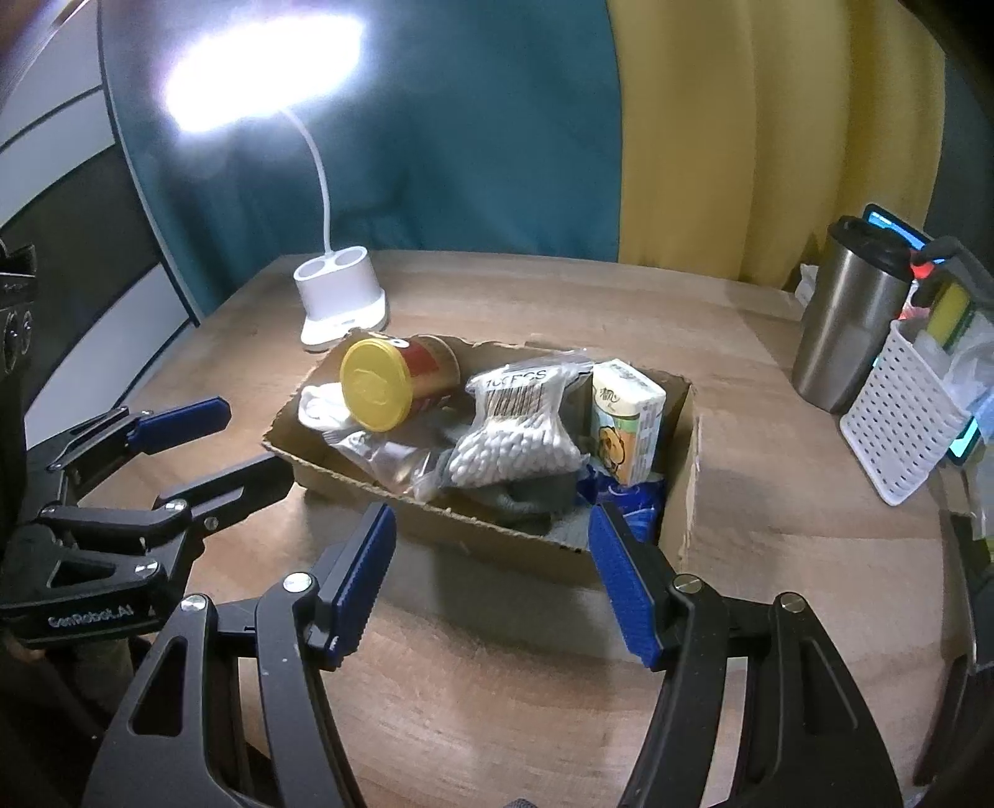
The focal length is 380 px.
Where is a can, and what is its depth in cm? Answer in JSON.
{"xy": [397, 381], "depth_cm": 21.3}
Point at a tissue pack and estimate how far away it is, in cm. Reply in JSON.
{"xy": [625, 423], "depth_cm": 19.8}
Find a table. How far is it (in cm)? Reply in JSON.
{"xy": [560, 298], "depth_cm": 41.0}
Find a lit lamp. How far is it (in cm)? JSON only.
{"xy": [343, 304], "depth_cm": 40.1}
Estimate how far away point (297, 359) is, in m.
0.385
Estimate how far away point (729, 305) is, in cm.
37.3
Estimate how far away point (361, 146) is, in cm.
40.9
